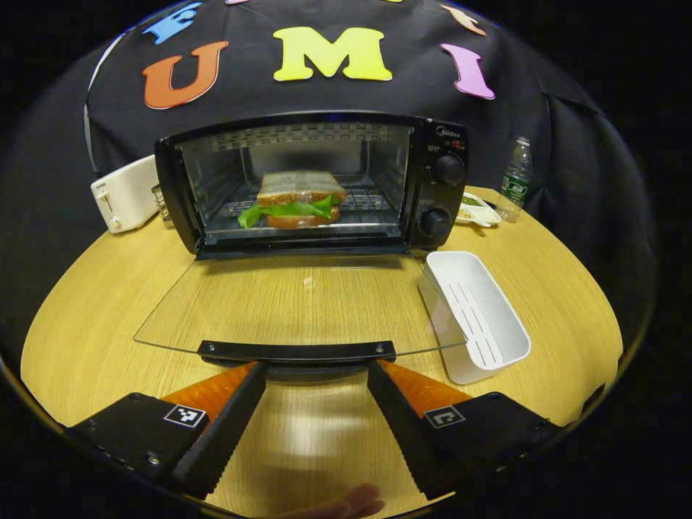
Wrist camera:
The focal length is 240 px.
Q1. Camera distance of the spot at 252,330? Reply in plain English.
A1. The spot at 252,330 appears at a camera distance of 202 millimeters.

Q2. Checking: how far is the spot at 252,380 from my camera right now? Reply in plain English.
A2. In this image, the depth of the spot at 252,380 is roughly 109 millimeters.

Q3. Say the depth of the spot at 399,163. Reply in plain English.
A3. The spot at 399,163 sits 256 millimeters from the camera.

